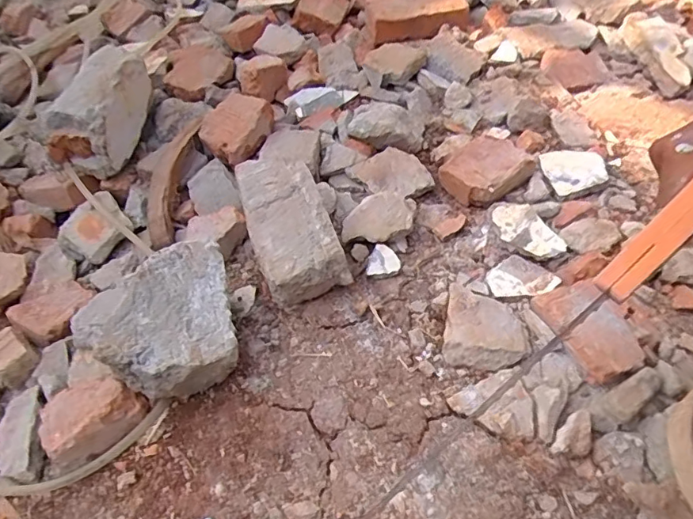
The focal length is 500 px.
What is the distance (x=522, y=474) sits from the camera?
0.46m

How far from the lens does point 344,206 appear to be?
0.67m

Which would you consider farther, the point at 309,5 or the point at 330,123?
the point at 309,5

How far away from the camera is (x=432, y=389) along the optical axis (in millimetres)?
515

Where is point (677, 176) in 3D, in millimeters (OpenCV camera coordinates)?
(210, -53, 342)

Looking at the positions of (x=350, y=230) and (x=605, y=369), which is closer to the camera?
(x=605, y=369)

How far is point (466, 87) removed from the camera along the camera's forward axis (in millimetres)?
787

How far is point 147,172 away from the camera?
71.1cm

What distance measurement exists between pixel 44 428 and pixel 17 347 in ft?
0.39

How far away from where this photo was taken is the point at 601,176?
0.65 metres

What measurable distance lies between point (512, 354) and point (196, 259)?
339mm

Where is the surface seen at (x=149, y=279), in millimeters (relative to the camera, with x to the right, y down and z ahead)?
(-201, 21, 498)

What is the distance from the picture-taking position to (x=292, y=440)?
1.600 feet

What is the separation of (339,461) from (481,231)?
1.077 feet

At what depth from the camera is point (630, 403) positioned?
0.48m

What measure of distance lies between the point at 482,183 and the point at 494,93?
0.709 feet

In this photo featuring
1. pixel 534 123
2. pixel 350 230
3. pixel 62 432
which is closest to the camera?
pixel 62 432

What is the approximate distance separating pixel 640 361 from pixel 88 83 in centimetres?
72.8

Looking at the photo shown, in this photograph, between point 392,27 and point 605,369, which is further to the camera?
point 392,27

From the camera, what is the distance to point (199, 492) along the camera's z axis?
45.4cm

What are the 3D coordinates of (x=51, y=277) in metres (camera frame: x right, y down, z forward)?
(-0.375, 0.023, 0.612)

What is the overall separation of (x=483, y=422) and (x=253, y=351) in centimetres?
24.6

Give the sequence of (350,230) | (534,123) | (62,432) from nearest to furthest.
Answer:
(62,432), (350,230), (534,123)
